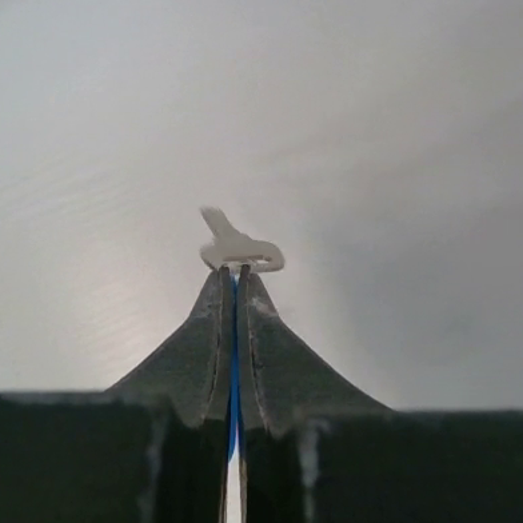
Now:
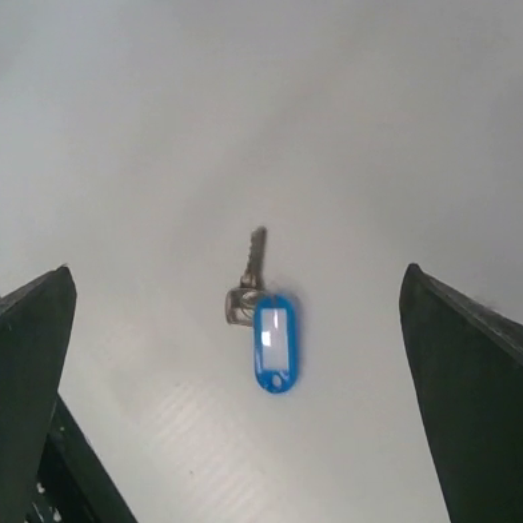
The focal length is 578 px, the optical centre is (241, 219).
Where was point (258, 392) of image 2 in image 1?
out of view
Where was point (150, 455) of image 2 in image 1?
out of view
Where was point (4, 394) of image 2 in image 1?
on the gripper
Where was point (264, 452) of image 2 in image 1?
out of view
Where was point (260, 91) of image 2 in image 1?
[377, 130]
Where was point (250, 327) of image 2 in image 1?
hidden
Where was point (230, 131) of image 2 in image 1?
[316, 173]
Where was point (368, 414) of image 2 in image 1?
out of view
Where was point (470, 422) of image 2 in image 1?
on the gripper
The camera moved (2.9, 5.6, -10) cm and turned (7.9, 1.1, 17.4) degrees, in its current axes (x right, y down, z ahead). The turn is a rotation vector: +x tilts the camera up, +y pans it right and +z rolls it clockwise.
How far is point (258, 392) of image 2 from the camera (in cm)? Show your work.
Same point in image 1: out of view, so can't triangulate
Estimated depth ≈ 28.9 cm
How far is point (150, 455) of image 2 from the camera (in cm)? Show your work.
Same point in image 1: out of view, so can't triangulate
Estimated depth ≈ 30.0 cm
